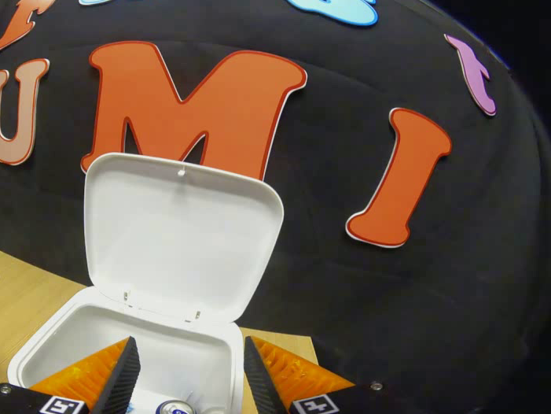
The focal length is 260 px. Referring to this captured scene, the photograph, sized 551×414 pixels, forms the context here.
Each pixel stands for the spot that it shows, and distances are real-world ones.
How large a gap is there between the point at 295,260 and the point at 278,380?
1.225ft

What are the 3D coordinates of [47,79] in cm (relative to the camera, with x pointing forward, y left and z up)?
(26.3, 37.4, 29.7)

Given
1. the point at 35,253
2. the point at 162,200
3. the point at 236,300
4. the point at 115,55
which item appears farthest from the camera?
the point at 35,253

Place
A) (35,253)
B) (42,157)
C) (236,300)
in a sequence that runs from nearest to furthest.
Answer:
1. (236,300)
2. (42,157)
3. (35,253)

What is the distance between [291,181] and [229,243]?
208mm

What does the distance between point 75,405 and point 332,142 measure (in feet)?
1.347

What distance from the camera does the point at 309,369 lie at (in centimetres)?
9.7

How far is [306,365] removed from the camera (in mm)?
101

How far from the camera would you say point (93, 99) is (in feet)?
0.981

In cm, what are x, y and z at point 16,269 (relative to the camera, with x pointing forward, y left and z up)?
(40.9, 72.2, -19.0)

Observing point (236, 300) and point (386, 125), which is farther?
point (386, 125)

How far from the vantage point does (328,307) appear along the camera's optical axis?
20.50 inches

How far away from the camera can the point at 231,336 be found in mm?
229

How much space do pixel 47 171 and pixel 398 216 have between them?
678 millimetres

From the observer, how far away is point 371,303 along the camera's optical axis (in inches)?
20.33

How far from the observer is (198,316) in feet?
0.770

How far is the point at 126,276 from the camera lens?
21.6cm

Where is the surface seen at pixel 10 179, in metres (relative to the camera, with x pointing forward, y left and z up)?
(0.339, 0.593, 0.103)

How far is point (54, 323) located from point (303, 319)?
51.0 cm

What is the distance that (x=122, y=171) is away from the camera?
0.182 meters

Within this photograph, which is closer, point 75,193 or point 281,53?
point 281,53

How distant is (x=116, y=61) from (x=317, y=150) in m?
0.348

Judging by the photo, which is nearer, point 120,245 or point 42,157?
point 120,245
